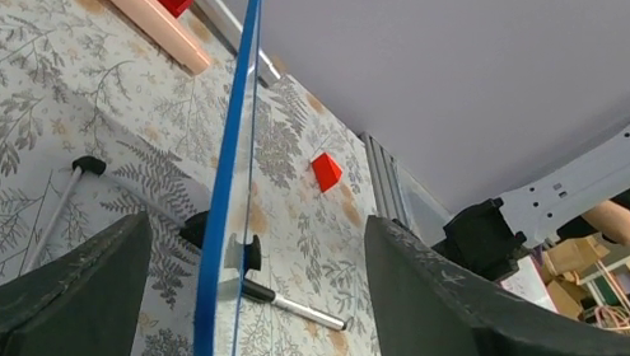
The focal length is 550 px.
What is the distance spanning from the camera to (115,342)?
11.5 cm

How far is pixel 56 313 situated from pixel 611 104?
103.1 centimetres

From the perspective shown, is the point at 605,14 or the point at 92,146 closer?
the point at 92,146

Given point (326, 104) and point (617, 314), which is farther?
point (617, 314)

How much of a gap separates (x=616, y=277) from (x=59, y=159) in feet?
14.94

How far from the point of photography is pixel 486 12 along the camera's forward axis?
2.755 feet

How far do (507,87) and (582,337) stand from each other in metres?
0.91

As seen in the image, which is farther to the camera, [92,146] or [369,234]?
[92,146]

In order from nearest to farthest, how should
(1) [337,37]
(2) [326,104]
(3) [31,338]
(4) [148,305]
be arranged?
(3) [31,338] < (4) [148,305] < (1) [337,37] < (2) [326,104]

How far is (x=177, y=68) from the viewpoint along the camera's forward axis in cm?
57.8

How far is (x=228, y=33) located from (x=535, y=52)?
49.1 cm

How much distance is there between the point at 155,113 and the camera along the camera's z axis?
1.624ft

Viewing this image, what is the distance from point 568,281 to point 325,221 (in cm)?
375.5

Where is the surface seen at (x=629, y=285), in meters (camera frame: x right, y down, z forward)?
(2.238, 0.767, 4.158)

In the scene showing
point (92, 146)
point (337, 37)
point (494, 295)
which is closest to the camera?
point (494, 295)

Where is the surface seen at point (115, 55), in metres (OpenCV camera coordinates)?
(-0.189, -0.116, 0.496)

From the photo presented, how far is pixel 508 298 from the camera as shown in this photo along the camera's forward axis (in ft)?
0.31

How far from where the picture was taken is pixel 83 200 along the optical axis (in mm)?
366

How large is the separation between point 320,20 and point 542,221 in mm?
424

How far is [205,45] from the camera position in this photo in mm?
663

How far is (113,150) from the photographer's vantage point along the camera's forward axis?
1.379 feet

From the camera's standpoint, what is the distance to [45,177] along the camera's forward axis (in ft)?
1.15

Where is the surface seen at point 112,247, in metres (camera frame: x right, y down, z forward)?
(-0.043, 0.015, 0.112)
